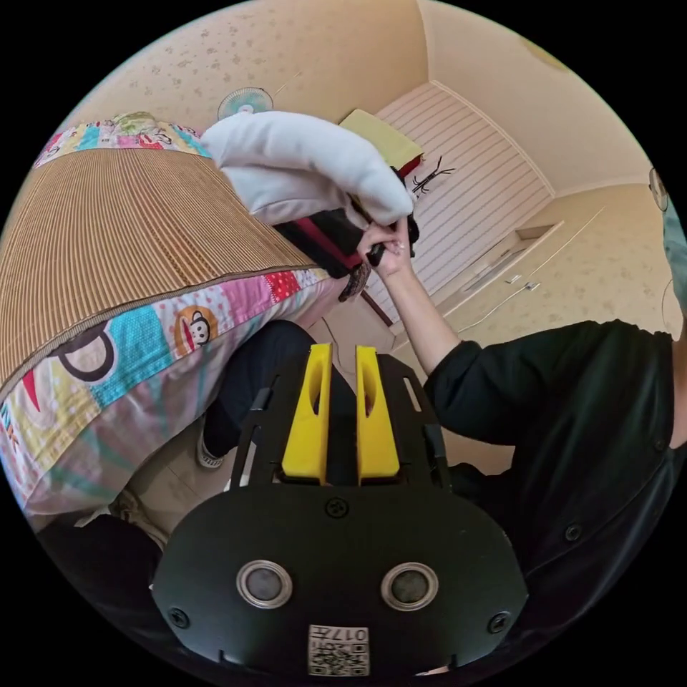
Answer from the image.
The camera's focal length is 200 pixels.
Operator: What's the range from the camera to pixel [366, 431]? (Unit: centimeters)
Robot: roughly 7.4 cm
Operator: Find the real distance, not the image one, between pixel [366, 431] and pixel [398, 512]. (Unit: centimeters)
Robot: roughly 3.4 cm
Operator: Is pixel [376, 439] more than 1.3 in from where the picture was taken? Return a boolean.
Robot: true
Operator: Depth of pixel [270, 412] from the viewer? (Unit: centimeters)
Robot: roughly 7.9 cm
